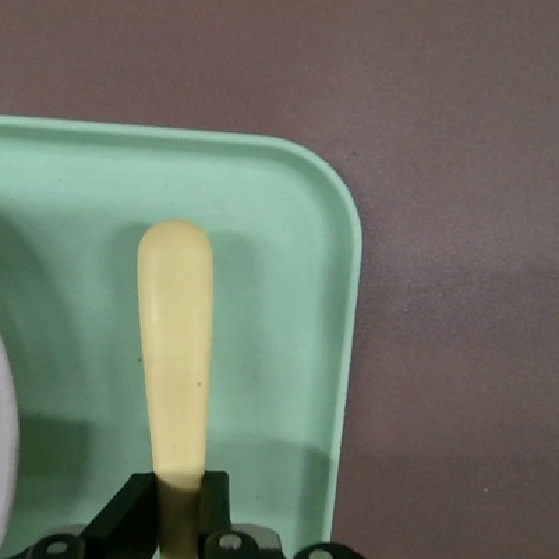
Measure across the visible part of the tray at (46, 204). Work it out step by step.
Real size ≈ 14.5 cm
Opposite edges: (31, 540), (65, 121)
Size in pixels = √((65 - 31)² + (540 - 121)²) = 420 px
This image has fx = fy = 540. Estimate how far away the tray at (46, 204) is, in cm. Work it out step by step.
Depth = focal length · real size / size in pixels = 540 · 14.5 / 420 = 18.6 cm
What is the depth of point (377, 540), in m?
0.19
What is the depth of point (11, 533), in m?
0.19
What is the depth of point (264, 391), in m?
0.18
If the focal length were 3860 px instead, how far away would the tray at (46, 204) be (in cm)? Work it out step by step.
Depth = focal length · real size / size in pixels = 3860 · 14.5 / 420 = 133.3 cm
